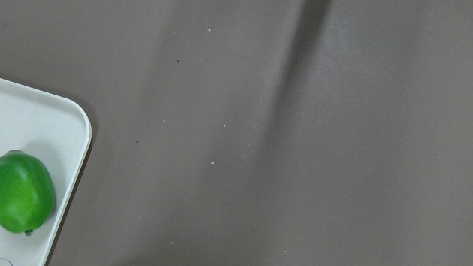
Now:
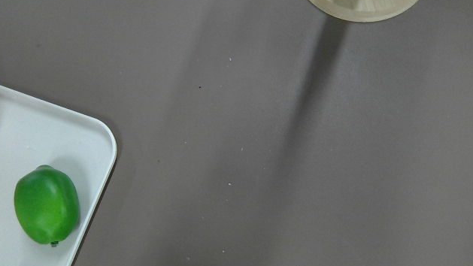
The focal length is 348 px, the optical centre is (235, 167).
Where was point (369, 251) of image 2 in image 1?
[362, 227]
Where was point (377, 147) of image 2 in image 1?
[368, 118]
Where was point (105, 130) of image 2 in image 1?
[79, 111]
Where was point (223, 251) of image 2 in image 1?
[209, 233]
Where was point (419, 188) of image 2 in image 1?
[413, 160]
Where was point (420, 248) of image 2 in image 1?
[416, 222]
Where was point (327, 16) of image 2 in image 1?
out of view
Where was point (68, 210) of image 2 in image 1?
[41, 196]
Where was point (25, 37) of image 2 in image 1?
out of view
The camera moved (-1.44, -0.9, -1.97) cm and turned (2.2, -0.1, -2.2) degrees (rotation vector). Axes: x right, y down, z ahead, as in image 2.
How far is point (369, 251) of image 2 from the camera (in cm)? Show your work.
Match in image 1: (362, 227)
Lens distortion: small
Without the rotation = (362, 227) rotated by (-2.2, 0.1, 2.2) degrees = (361, 246)
Shift in x = 361 - 369 = -8 px, too small to triangulate
Depth ~ 32.4 cm
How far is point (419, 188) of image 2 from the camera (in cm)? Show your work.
Match in image 1: (413, 160)
Lens distortion: small
Without the rotation = (413, 160) rotated by (-2.2, 0.1, 2.2) degrees = (414, 180)
Shift in y = 180 - 188 = -8 px, too small to triangulate
Depth ~ 33.1 cm
